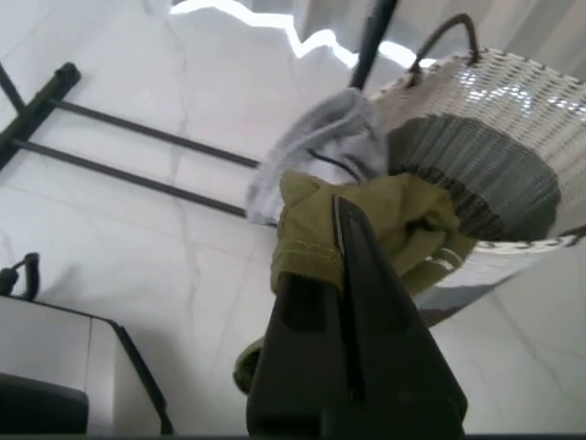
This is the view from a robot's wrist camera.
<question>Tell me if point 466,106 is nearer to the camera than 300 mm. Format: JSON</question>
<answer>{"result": false}</answer>
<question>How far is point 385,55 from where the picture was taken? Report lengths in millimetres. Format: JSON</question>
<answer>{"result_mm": 1280}</answer>
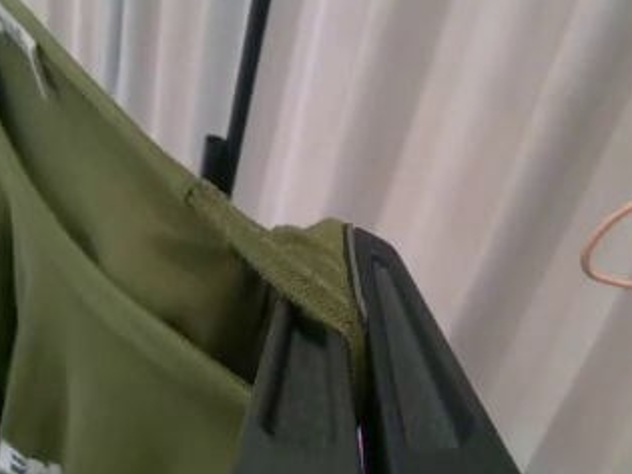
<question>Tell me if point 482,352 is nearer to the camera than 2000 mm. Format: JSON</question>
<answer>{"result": true}</answer>
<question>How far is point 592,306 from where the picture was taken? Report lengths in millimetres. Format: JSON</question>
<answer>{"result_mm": 1195}</answer>
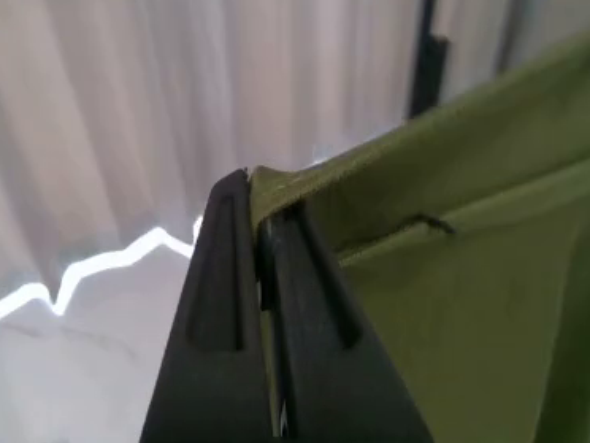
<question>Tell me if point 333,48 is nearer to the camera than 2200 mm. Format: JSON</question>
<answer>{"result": true}</answer>
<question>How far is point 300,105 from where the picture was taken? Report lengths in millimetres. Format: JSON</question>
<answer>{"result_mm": 1552}</answer>
